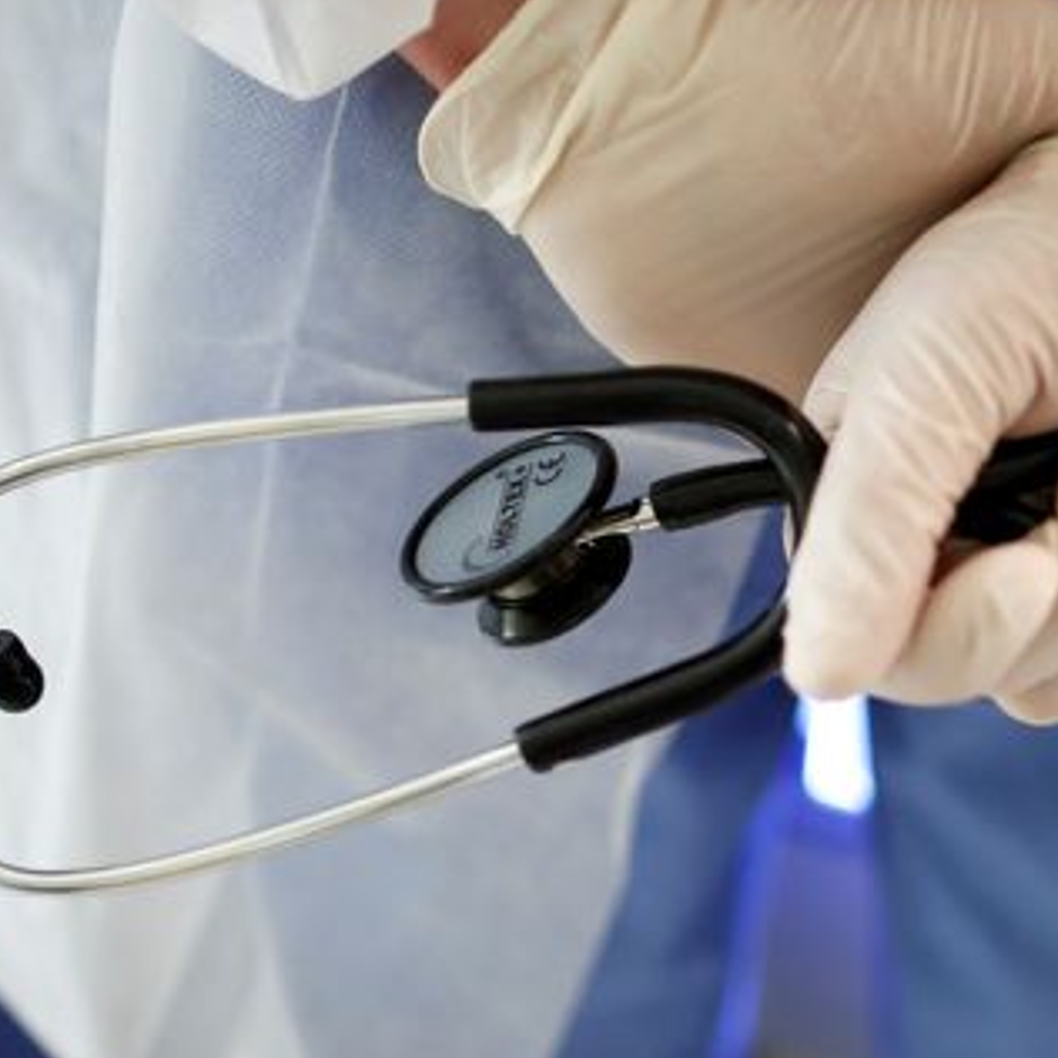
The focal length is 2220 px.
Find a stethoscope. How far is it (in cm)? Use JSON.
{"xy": [577, 557], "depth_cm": 44.1}
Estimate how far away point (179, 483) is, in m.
0.546
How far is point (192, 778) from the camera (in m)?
0.593
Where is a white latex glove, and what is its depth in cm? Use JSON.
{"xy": [795, 128], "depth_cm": 46.1}
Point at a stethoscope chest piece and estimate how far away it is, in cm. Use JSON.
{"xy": [523, 540], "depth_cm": 42.8}
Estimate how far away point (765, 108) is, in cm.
45.8
